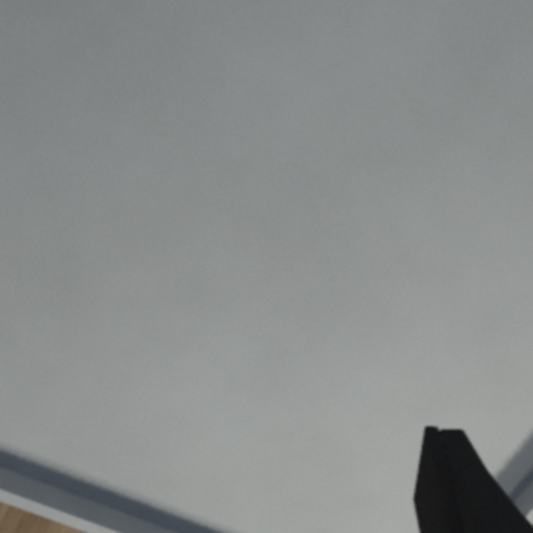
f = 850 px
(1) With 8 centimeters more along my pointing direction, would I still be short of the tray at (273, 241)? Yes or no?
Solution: yes
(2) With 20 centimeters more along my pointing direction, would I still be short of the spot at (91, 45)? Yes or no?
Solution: no
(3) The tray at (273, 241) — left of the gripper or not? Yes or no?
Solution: no
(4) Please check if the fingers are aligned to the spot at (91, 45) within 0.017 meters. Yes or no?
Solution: no
